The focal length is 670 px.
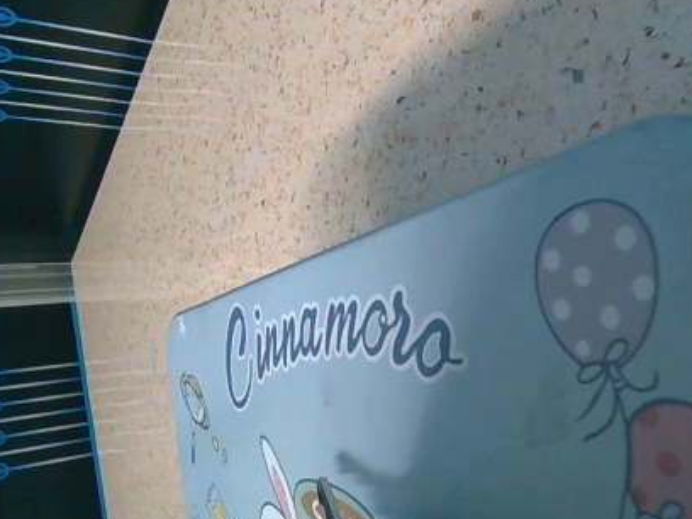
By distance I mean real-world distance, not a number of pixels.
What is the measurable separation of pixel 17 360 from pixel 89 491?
173 mm

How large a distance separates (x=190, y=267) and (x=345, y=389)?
30.9cm

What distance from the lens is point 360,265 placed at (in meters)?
0.107

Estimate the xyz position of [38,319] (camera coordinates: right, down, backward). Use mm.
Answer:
(-368, 73, -797)

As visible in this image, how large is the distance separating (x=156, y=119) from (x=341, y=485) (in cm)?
38.4

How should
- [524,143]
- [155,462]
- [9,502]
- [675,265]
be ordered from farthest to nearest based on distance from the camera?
[9,502], [155,462], [524,143], [675,265]

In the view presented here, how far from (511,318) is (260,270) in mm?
249

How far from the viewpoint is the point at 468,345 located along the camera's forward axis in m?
0.085

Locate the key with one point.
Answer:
(329, 504)

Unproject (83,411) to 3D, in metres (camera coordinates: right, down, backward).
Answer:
(-0.312, 0.181, -0.783)

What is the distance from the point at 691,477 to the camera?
0.193 ft

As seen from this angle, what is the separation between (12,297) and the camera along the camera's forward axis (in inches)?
30.59

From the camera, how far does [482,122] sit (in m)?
0.188

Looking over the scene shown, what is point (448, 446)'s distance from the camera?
8.8 cm

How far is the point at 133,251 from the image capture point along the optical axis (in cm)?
52.2

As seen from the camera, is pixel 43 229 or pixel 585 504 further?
pixel 43 229

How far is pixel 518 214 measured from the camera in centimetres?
7.8
